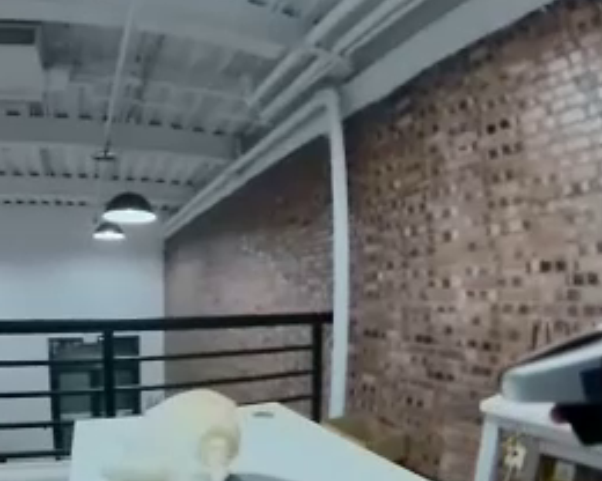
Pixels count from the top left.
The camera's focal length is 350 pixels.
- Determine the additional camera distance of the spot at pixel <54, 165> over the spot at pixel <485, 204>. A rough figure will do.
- It's 2.2 m farther away.
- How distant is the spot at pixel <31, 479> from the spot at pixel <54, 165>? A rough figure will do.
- roughly 4.1 m
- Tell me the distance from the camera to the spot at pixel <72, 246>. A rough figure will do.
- The spot at pixel <72, 246> sits about 4.8 m away.
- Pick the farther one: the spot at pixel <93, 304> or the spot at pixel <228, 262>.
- The spot at pixel <93, 304> is more distant.
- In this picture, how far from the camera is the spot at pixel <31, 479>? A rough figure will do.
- I'd estimate 1.0 m.
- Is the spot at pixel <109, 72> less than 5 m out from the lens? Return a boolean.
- true
